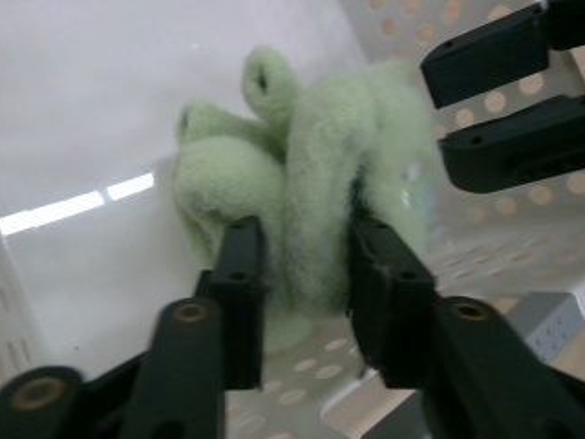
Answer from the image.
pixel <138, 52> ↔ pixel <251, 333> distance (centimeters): 14.0
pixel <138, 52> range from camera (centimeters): 16.0
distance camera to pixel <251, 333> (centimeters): 6.8
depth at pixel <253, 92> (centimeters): 10.9
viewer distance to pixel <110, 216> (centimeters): 14.1
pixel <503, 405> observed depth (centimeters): 4.8
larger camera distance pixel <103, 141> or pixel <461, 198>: pixel <461, 198>
